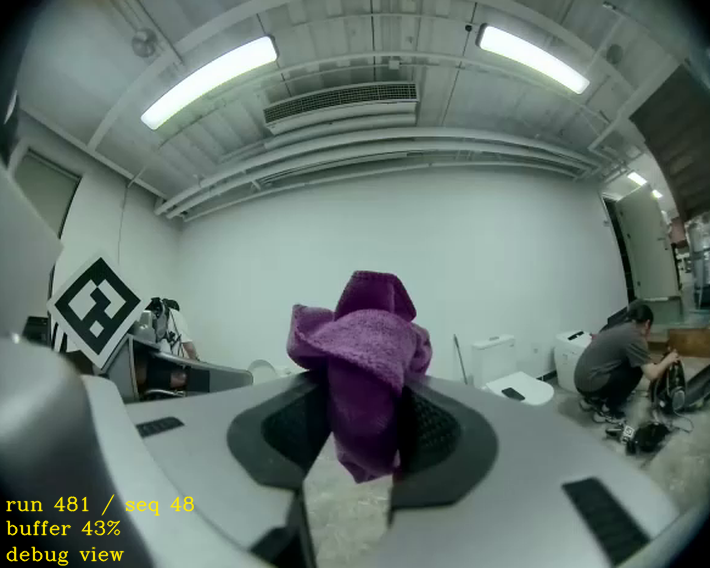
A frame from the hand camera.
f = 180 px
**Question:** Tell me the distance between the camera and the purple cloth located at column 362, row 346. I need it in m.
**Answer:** 0.09

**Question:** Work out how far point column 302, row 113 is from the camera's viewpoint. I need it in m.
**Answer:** 1.26

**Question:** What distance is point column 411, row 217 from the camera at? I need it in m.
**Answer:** 1.85

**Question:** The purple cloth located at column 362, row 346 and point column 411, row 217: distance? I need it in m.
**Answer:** 2.01

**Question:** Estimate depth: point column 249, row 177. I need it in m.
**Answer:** 1.71

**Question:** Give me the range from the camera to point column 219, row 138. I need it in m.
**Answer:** 1.45

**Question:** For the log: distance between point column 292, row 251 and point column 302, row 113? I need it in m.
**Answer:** 1.37

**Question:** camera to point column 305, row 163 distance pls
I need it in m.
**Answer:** 1.68

